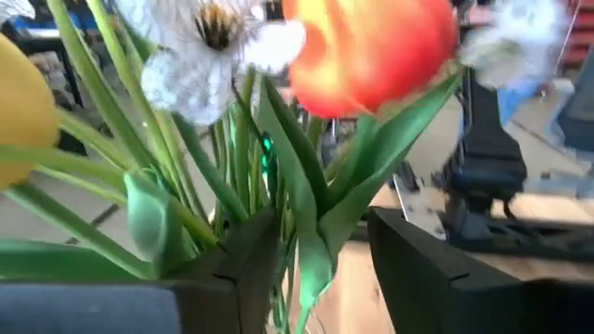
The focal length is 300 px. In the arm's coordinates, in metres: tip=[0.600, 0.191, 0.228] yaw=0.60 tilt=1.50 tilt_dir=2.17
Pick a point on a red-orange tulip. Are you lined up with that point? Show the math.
Red-orange tulip: at (370, 46)
Going straight down, the gripper lands at: (326, 222)
Offset right in the picture ≈ 0.009 m
Offset up in the picture ≈ -0.017 m, after correcting for the viewing angle (in raw pixels, the point is above the landing spot)
Picture right, in the arm's axes = (cos(yaw), sin(yaw)) = (cos(0.60), sin(0.60)) = (0.825, 0.565)
Picture up, in the arm's axes = (-sin(yaw), cos(yaw)) = (-0.565, 0.825)
Move = offset right × picture right + offset up × picture up = 0.009 × (0.825, 0.565) + (-0.017) × (-0.565, 0.825) = (0.017, -0.009) m
Target = tip + move = (0.600, 0.191) + (0.017, -0.009) = (0.617, 0.182) m
Distance to move = √(0.017² + (-0.009)²) = 0.019 m
Lined up (within 0.02 m)? 0.019 < 0.02, so yes
